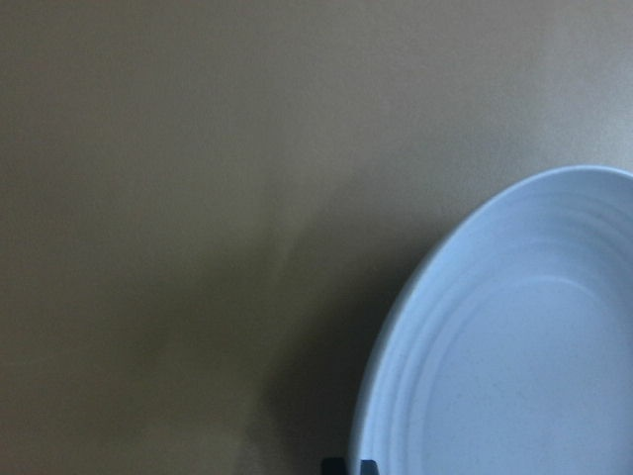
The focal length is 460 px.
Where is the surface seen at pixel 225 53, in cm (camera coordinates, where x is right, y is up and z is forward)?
(-3.5, 7.0, 17.4)

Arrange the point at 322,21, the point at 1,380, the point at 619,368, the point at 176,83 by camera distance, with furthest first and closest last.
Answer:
the point at 619,368 → the point at 322,21 → the point at 176,83 → the point at 1,380

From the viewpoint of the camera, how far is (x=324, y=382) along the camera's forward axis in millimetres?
182

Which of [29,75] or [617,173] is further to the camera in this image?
[617,173]

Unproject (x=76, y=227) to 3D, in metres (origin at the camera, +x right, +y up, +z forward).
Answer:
(-0.081, 0.004, 0.154)

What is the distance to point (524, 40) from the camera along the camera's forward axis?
227 mm

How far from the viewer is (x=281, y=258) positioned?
0.178m

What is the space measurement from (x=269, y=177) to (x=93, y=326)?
0.266 feet

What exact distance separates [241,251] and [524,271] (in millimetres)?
116

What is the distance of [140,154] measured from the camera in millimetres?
162

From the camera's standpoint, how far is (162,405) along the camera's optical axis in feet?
0.528

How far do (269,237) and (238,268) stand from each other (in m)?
0.017

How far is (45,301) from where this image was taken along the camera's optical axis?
0.492ft

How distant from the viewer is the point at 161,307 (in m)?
0.162

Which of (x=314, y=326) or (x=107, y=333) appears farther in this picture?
(x=314, y=326)

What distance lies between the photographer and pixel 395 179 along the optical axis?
19.8 cm

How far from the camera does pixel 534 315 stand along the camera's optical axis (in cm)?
19.5

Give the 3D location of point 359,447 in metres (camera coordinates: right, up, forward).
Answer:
(0.014, -0.069, 0.154)

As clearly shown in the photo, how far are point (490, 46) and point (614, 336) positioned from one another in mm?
149

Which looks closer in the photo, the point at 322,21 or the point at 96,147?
the point at 96,147

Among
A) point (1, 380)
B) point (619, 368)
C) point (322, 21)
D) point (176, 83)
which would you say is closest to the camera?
point (1, 380)

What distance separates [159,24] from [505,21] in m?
0.162

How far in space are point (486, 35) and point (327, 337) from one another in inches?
6.31
